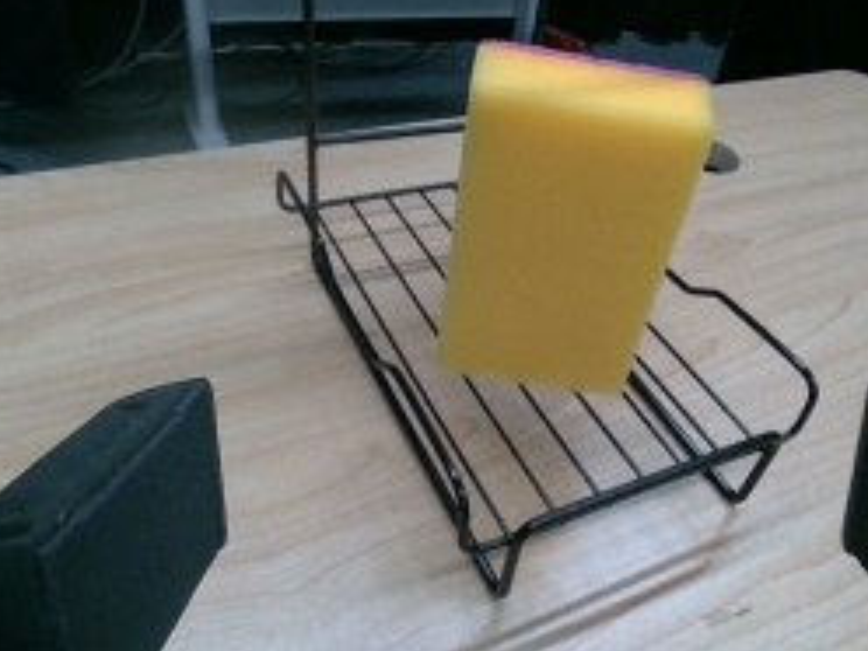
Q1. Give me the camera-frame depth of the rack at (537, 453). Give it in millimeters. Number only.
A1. 304

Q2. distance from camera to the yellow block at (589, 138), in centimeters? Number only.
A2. 21.1

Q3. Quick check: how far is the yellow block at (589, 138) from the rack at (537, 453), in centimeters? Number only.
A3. 13.4

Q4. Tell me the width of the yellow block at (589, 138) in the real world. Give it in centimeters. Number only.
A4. 6.5

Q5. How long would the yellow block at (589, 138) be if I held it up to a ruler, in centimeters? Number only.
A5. 10.8

